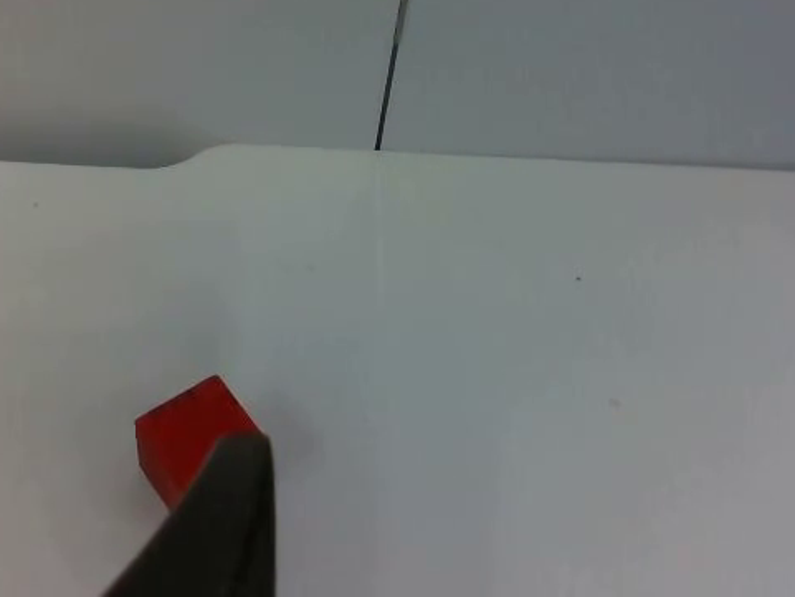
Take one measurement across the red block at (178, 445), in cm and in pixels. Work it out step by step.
Physical size ~ 6.4 cm
Edges: (144, 472), (237, 400)
Apparent size = sqrt((237 - 144)**2 + (472 - 400)**2) = 118 px
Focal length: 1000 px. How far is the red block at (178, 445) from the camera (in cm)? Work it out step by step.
Depth = focal length * physical size / apparent size = 1000 * 6.4 / 118 = 54.2 cm
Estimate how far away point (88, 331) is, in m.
0.61
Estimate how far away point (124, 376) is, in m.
0.59
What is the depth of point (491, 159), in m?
0.74
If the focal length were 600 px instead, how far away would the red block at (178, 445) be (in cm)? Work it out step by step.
Depth = focal length * physical size / apparent size = 600 * 6.4 / 118 = 32.5 cm
